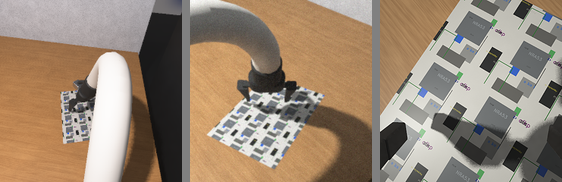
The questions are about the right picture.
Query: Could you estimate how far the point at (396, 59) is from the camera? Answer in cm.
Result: 13.4 cm
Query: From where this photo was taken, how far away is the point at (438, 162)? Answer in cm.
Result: 11.7 cm
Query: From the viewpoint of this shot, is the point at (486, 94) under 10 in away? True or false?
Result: True
